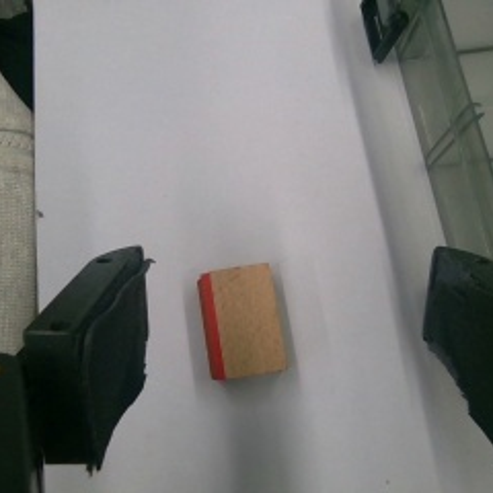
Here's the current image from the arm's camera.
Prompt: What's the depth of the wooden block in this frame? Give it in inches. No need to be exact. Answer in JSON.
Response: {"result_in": 6}

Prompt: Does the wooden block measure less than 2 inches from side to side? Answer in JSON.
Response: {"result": true}

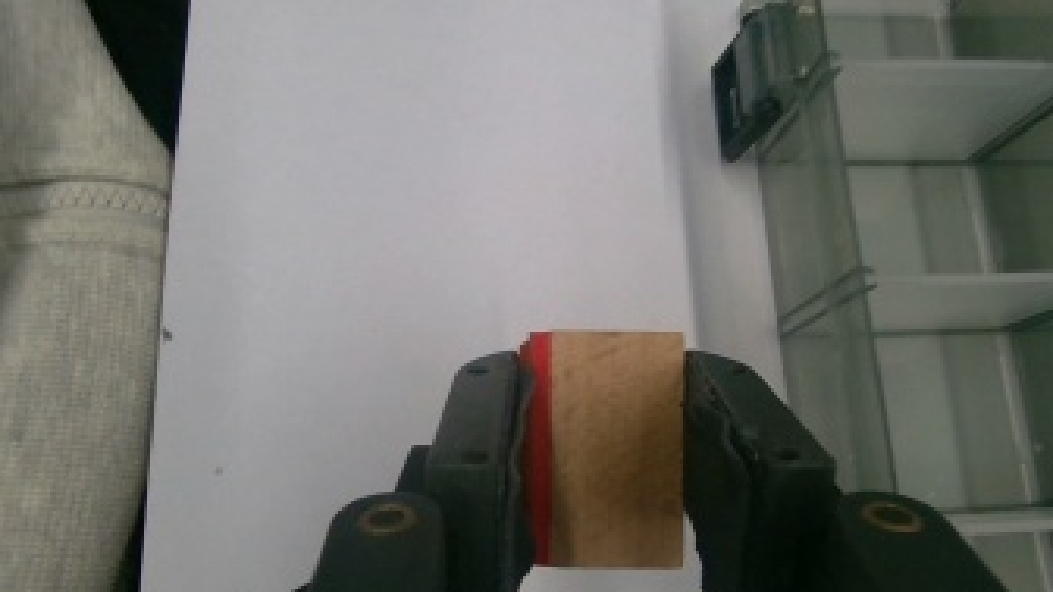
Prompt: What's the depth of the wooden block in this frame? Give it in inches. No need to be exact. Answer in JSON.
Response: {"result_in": 3}

